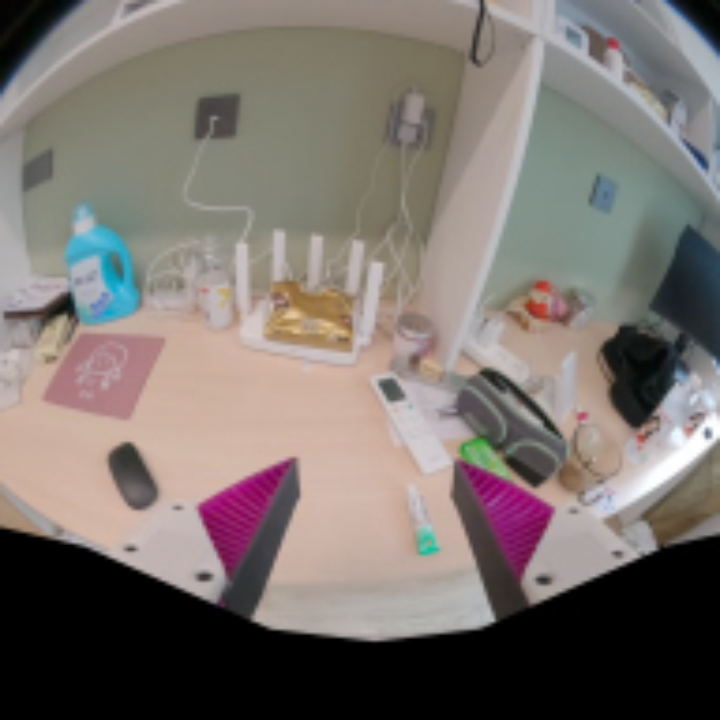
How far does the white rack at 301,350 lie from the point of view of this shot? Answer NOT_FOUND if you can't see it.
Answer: 570 millimeters
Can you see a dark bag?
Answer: yes
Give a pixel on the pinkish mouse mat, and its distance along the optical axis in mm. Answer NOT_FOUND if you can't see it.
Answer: 106,376, 476 millimeters
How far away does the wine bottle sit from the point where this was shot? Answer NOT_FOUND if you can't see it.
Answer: NOT_FOUND
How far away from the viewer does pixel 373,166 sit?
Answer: 566 millimeters
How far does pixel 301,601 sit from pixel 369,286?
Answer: 989 millimeters
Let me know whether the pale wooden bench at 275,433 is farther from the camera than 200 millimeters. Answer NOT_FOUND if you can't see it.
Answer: yes
